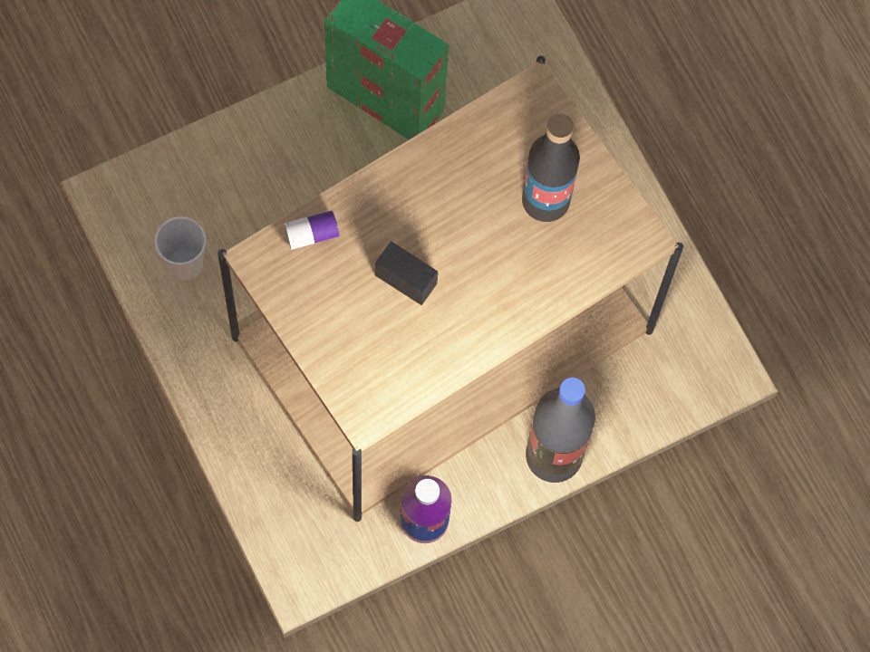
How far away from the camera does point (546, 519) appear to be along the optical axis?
3855mm

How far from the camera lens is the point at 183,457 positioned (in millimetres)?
3870

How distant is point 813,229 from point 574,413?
1152mm

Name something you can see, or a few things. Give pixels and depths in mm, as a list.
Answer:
- cup (181,246): 3303 mm
- battery (311,229): 2939 mm

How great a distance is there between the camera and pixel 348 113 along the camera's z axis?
133.15 inches

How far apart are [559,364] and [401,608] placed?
0.705 meters

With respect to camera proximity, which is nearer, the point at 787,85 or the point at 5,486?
the point at 5,486

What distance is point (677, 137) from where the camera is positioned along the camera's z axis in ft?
13.343

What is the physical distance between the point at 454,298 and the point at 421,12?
1.278 meters

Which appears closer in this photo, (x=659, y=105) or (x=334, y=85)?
(x=334, y=85)

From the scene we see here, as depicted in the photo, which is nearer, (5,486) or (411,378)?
(411,378)

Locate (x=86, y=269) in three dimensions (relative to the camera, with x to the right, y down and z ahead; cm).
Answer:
(-56.7, -9.2, 396.5)

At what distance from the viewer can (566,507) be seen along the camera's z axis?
3.862m

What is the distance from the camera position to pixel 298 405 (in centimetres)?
323.0

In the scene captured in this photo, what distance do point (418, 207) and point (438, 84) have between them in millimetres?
327

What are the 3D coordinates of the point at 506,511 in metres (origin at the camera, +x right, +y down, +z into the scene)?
(0.094, 0.244, 3.210)

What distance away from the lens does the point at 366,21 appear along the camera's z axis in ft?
10.451

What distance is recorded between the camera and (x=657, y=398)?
3.264 metres
